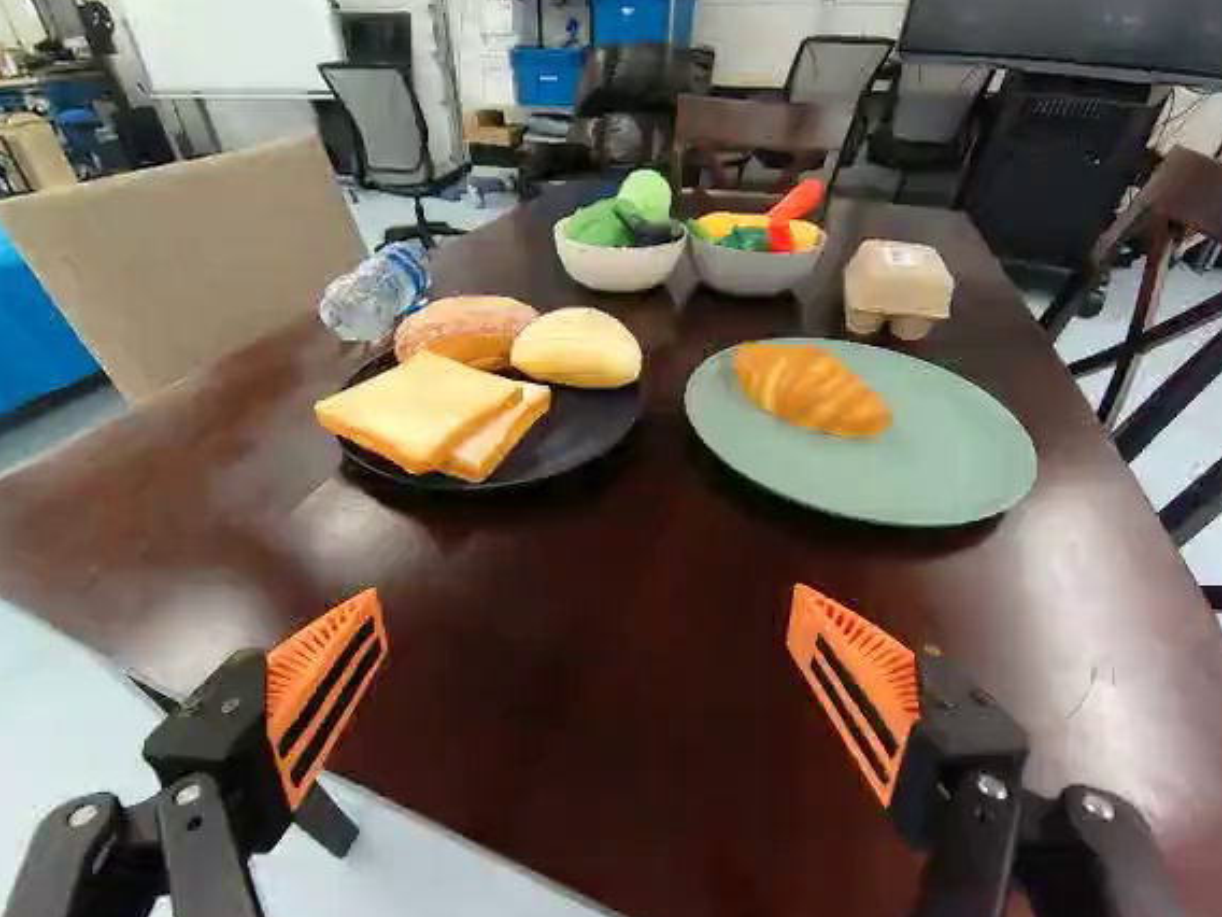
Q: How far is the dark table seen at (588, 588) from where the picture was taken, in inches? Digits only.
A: 11.7
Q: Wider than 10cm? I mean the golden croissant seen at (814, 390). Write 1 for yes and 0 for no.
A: 0
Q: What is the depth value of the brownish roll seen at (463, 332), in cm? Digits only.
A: 45.3
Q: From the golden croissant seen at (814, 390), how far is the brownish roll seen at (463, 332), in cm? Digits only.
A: 29.9
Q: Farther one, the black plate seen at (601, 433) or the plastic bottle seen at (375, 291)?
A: plastic bottle
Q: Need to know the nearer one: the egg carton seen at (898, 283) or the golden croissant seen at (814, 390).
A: golden croissant
